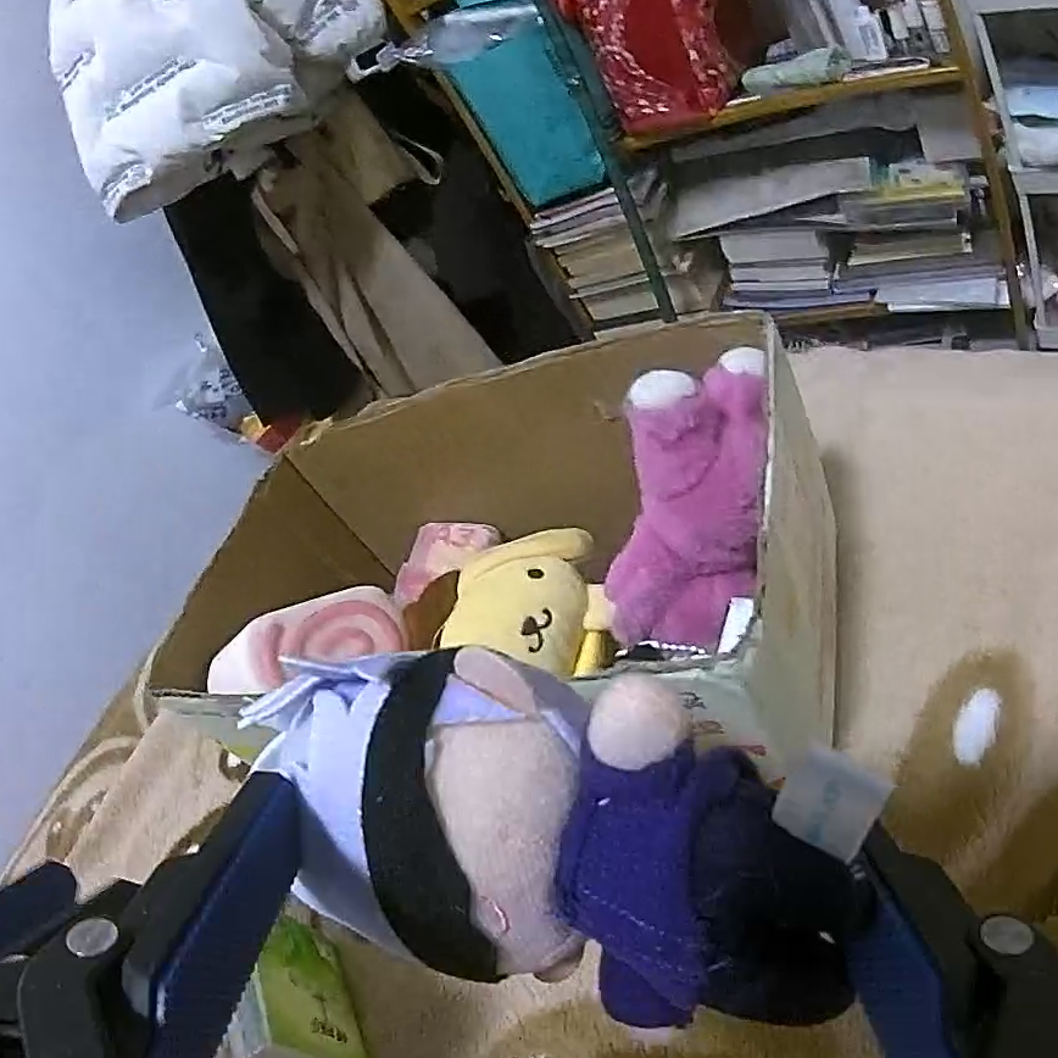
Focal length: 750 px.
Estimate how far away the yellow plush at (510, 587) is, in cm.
31.3
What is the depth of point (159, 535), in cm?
124.1
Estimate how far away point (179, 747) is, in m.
0.43
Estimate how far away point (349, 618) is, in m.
0.30
